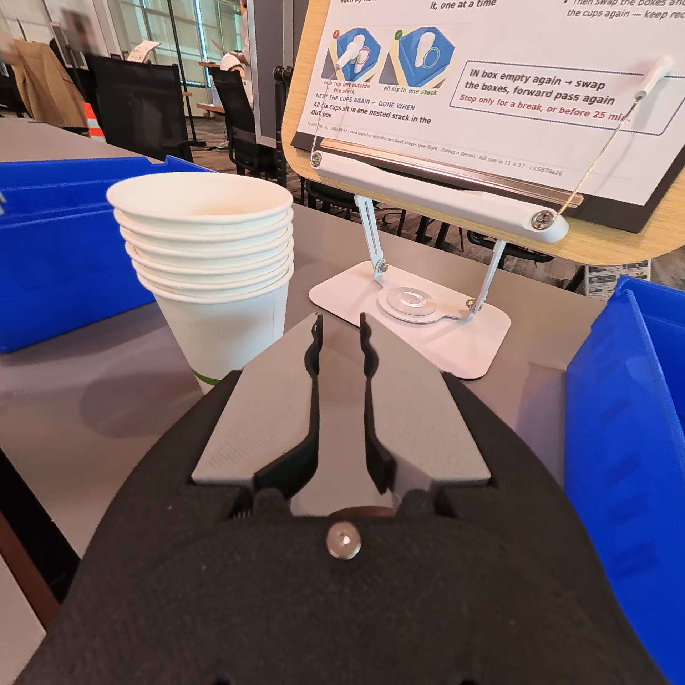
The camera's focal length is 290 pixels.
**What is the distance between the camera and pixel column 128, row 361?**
0.253 meters.

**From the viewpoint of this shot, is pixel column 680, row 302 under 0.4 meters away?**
Yes.

